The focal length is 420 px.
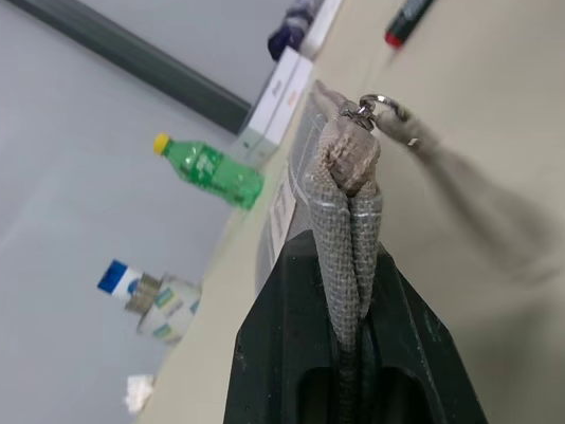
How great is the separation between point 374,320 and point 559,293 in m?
0.07

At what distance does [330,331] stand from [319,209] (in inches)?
0.71

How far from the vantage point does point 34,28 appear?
0.89m

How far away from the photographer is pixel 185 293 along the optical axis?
57.6cm

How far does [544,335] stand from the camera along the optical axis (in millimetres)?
97

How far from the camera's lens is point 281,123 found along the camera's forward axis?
596 millimetres

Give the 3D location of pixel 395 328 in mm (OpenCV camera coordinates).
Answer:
(17, 17, 62)

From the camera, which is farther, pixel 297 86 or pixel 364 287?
pixel 297 86

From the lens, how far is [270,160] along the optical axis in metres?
0.60

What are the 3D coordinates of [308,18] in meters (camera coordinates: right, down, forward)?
(0.042, -0.316, 0.672)

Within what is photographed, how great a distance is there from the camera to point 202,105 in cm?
96.0

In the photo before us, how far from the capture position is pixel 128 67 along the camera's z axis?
91.7 cm

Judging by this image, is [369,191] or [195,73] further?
[195,73]

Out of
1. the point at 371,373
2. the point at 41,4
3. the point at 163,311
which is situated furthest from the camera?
the point at 41,4

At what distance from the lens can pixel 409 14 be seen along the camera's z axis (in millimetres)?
320

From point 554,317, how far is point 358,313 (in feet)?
0.21

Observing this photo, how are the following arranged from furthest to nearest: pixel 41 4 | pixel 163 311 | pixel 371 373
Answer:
1. pixel 41 4
2. pixel 163 311
3. pixel 371 373

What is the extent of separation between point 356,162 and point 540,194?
0.266ft

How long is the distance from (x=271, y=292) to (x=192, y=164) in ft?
1.60

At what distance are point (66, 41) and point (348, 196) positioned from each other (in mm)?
1036

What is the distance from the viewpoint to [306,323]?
6.2 cm

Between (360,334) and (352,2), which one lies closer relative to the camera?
(360,334)

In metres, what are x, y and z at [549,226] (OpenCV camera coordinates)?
(0.072, 0.004, 0.110)
